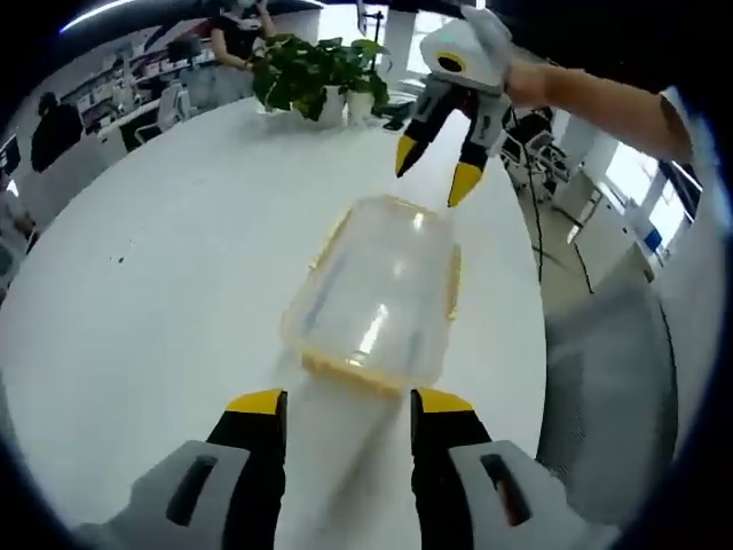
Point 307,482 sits 0.135 m from the camera.
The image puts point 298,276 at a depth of 0.255 m.
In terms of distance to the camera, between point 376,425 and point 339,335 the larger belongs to point 339,335.
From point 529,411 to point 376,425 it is 0.174 m.
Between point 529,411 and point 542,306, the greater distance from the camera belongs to point 542,306.
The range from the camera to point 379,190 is 0.384 m.
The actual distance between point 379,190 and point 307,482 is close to 0.399 m.
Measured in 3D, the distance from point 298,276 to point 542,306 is 0.340 m.
